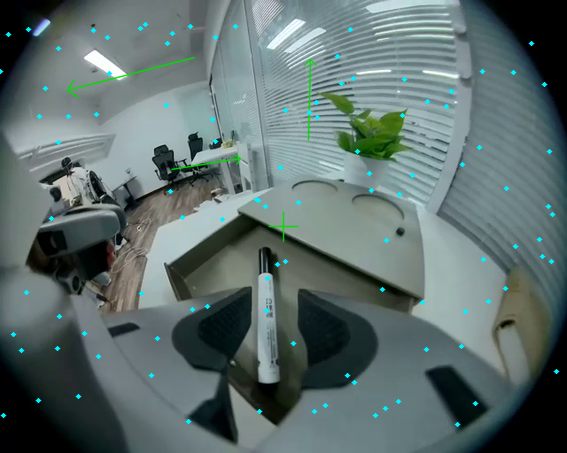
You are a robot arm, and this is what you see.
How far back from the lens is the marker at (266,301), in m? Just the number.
0.117
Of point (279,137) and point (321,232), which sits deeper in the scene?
point (279,137)
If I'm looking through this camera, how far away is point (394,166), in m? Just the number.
0.289
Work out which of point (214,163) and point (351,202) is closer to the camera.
point (351,202)
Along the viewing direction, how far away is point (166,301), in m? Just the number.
0.135
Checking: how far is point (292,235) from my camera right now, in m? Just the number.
0.145
